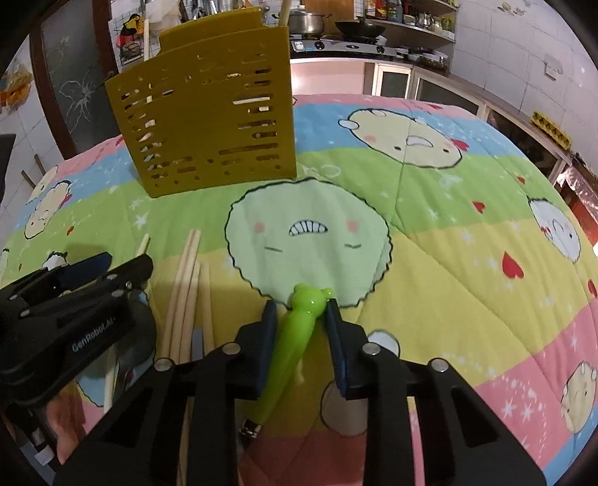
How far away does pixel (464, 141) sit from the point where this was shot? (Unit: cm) around 23.5cm
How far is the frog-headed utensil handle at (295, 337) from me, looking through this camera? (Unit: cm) around 10.5cm
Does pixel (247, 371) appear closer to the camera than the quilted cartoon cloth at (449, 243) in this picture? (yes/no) yes
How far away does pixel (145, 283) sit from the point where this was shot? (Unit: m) around 0.131m
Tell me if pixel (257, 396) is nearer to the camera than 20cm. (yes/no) yes
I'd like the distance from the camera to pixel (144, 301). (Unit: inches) around 4.8in
